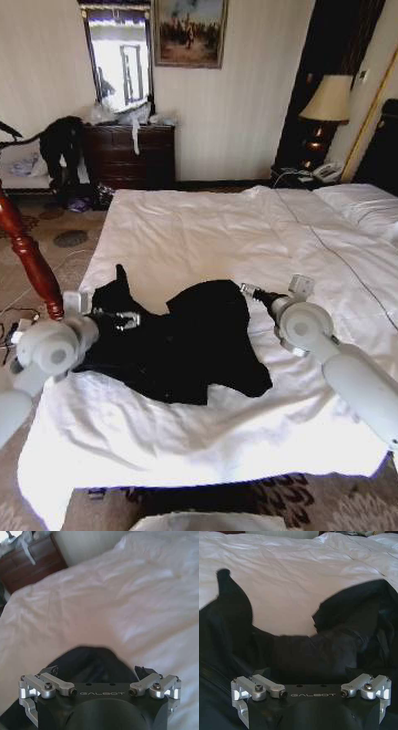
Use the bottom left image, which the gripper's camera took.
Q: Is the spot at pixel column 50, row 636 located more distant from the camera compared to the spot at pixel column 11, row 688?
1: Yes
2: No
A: 1
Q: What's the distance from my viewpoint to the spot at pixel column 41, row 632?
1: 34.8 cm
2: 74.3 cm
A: 2
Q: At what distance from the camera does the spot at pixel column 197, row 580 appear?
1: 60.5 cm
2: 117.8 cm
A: 1
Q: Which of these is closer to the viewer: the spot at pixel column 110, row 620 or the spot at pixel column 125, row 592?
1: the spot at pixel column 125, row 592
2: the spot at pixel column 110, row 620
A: 2
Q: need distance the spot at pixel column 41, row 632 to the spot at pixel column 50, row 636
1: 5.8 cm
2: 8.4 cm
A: 2
